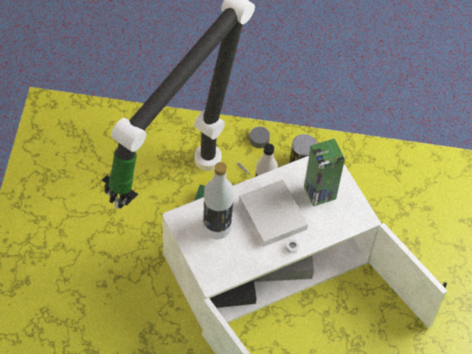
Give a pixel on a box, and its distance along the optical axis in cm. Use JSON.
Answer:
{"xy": [324, 172], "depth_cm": 324.0}

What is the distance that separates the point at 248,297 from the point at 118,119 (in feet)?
2.367

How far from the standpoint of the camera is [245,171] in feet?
12.090

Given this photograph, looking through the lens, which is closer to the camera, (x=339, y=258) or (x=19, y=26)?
(x=339, y=258)

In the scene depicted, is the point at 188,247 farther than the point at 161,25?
No

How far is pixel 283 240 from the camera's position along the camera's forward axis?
3.323 metres

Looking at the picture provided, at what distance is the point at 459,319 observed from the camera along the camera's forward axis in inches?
136.44

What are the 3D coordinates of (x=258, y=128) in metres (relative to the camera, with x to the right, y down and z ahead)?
(0.067, -0.144, 3.738)

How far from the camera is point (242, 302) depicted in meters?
3.428

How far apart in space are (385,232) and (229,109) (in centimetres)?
157.9

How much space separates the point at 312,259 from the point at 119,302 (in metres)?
0.546

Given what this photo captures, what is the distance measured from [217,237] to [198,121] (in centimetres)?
38.9

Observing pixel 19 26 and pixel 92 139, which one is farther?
pixel 19 26

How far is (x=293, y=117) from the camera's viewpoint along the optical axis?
4.813 metres

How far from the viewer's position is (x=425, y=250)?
3577 millimetres

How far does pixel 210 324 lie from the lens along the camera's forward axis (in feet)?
10.763

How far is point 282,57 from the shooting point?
496.2 cm

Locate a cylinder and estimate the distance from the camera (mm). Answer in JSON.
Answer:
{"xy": [259, 137], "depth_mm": 3722}

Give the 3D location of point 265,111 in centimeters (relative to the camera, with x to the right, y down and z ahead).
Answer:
(11.5, -25.2, 482.2)
